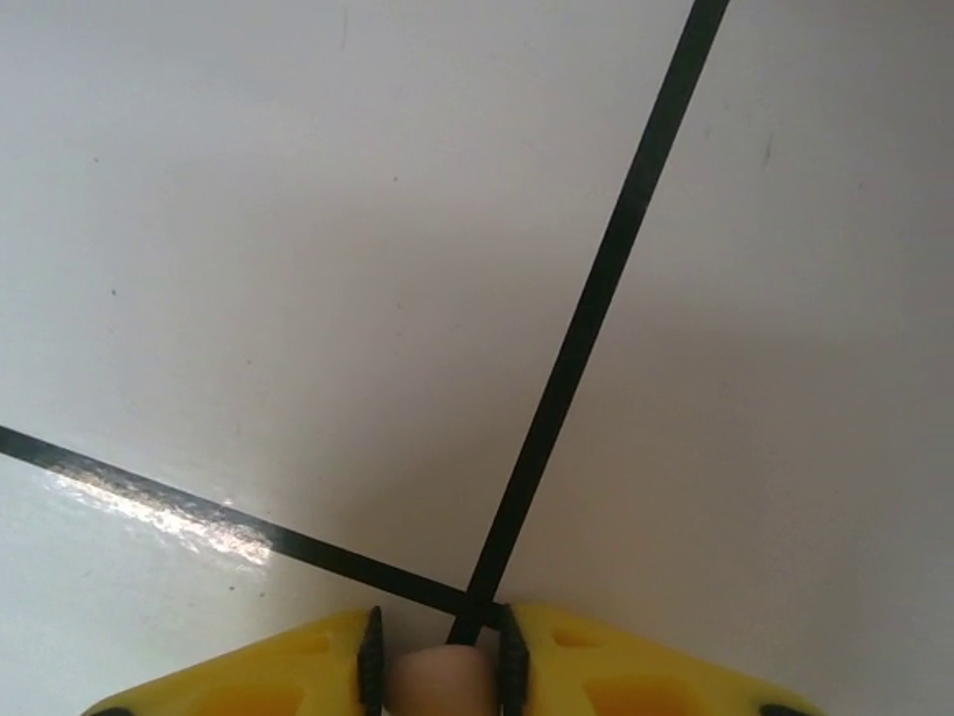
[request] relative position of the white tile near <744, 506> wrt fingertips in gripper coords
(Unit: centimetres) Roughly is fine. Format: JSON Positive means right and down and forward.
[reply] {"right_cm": 4, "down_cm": -2, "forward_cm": 0}
